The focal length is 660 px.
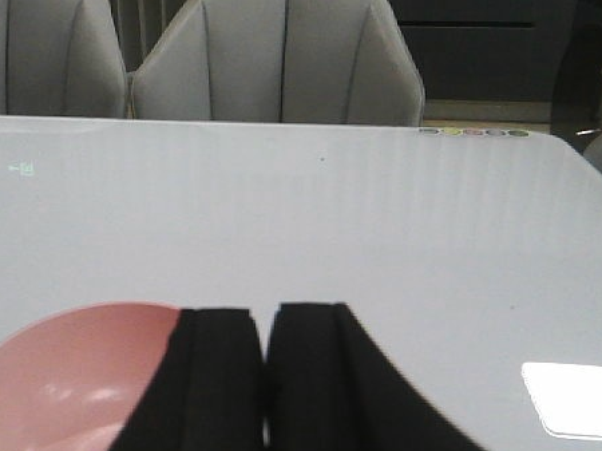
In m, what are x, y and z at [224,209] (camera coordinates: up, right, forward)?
(0.015, -0.075, 0.637)

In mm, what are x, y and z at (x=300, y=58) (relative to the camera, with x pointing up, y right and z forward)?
(291, -1, 1131)

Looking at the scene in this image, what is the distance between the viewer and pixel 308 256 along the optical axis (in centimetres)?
56.0

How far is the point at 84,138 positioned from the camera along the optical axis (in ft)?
2.652

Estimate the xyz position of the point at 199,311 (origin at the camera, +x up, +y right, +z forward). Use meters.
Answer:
(-0.015, -0.017, 0.112)

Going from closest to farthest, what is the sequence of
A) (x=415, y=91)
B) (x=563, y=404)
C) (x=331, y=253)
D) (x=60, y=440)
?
(x=60, y=440) < (x=563, y=404) < (x=331, y=253) < (x=415, y=91)

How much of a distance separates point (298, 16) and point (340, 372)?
110.2 centimetres

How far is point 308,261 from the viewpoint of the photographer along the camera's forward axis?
0.551 meters

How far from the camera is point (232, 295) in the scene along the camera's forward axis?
498 millimetres

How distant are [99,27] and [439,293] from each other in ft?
2.681

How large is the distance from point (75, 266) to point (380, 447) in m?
0.486

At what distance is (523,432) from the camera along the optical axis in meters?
0.392

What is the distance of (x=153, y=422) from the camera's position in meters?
0.082

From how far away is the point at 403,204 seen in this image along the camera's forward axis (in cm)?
66.7

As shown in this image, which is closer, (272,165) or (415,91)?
(272,165)

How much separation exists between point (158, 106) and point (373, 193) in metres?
0.520

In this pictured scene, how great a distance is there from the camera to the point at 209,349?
0.327 feet

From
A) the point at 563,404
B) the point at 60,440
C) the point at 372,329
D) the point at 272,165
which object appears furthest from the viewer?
the point at 272,165

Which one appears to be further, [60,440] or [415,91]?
[415,91]

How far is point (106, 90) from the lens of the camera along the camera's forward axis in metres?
1.053

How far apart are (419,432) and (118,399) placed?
325 millimetres

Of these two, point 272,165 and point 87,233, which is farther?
point 272,165

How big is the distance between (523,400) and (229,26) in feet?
2.863
